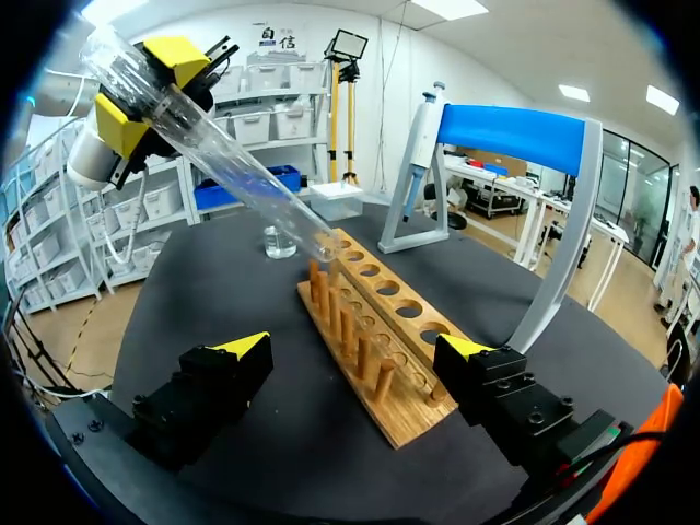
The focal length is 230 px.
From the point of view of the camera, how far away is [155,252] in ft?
4.267

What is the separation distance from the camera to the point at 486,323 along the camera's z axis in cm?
25.6

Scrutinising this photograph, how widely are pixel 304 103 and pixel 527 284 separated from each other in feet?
5.446

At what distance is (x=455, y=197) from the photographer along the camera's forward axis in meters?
2.612

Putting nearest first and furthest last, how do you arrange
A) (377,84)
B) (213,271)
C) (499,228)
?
(213,271), (377,84), (499,228)

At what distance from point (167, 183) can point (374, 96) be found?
2.305 meters

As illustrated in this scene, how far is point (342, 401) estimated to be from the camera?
0.585 ft

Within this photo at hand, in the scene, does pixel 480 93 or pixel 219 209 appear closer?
pixel 219 209

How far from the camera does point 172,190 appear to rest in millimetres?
1353

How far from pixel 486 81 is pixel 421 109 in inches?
165.62

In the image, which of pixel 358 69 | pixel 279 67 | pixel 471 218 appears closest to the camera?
pixel 279 67

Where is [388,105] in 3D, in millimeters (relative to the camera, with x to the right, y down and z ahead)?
(394, -1732, 2246)

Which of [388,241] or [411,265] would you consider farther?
[388,241]

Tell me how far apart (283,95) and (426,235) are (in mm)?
1694

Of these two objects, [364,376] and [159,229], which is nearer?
[364,376]

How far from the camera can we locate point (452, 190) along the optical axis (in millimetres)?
2670

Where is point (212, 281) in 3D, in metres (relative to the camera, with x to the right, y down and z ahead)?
(-0.238, 0.044, 0.333)

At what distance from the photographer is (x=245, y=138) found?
1.359 m

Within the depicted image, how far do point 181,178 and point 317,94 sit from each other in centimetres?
124.4

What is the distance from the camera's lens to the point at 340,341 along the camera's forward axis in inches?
8.96

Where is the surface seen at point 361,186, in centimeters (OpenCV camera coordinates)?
(7.7, -79.0, 256.8)

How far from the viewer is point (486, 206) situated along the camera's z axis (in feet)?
9.294

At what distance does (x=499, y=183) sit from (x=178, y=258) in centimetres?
192.9
